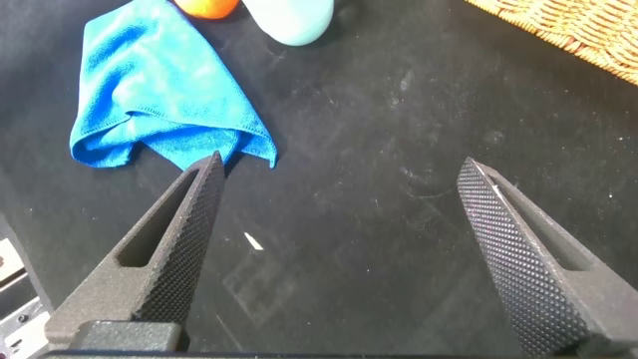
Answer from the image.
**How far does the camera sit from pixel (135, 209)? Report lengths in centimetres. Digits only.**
30.8

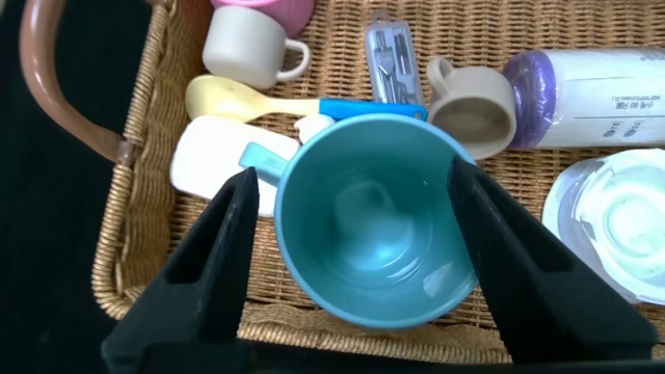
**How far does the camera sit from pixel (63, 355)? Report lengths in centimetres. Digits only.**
24.5

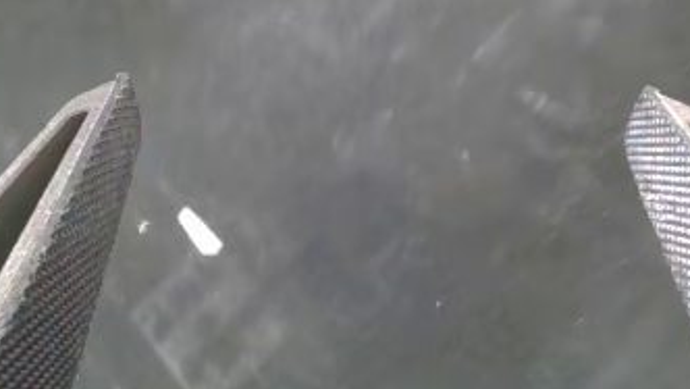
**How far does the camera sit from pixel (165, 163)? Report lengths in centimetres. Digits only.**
27.4

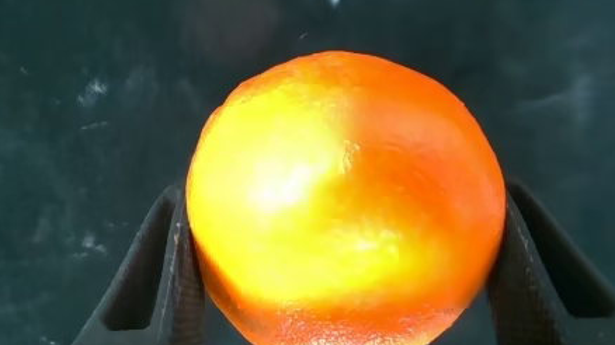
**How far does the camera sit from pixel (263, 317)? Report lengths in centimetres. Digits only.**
9.0

